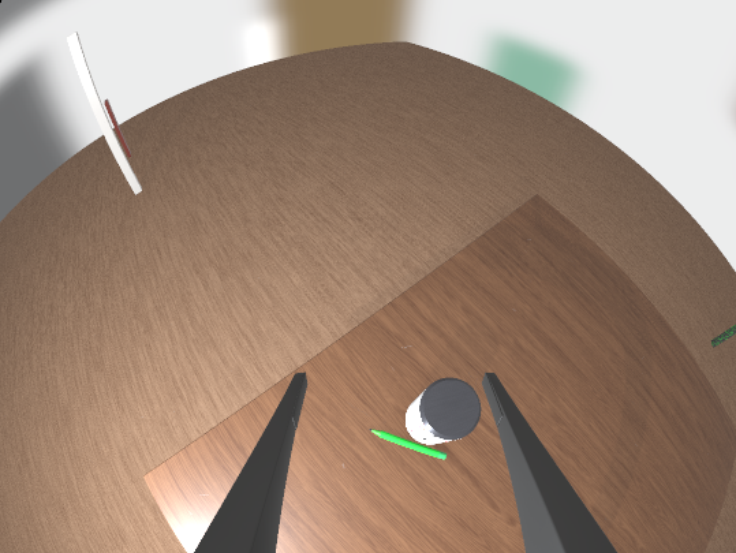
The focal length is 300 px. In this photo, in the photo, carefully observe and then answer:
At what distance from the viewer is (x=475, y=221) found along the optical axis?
1602 millimetres

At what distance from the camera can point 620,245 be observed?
5.353ft

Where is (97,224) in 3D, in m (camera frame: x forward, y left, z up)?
(1.545, 1.998, 0.424)

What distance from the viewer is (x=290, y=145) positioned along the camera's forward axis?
198.1 cm

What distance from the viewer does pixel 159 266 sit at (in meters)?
1.35

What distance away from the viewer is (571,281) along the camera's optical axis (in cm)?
54.5

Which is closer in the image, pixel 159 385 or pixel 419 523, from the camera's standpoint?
pixel 419 523

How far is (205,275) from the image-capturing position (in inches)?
52.23

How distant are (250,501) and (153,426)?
1.31 metres

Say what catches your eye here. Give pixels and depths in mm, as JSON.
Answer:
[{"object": "can", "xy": [444, 411], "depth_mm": 296}, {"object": "pen", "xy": [410, 444], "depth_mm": 360}]

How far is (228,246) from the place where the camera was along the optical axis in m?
1.43

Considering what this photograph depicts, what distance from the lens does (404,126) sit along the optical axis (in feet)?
7.25

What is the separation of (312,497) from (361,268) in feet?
3.65

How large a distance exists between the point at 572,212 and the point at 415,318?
1.97m

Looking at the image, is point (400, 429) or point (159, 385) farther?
point (159, 385)

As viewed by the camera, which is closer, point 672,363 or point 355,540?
point 355,540

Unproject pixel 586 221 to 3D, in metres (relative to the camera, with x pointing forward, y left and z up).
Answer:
(1.722, -1.564, 0.423)

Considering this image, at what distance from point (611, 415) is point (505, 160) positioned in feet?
6.97
